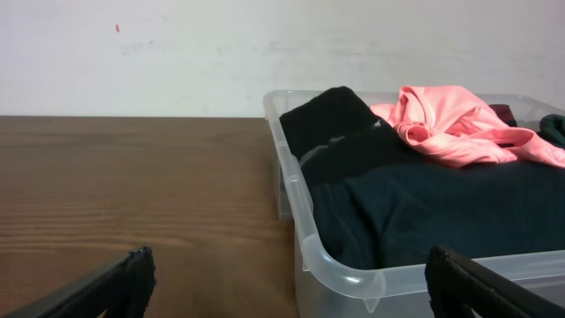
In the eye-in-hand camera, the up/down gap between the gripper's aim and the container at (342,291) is 5cm down.
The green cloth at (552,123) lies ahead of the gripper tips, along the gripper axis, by 23cm.
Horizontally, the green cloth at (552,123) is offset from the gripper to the right.
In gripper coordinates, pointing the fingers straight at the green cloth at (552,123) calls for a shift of 29cm right and 3cm down.
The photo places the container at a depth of 14cm.
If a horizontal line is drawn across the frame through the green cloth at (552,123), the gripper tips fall below it.
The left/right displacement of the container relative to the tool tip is 3cm right.
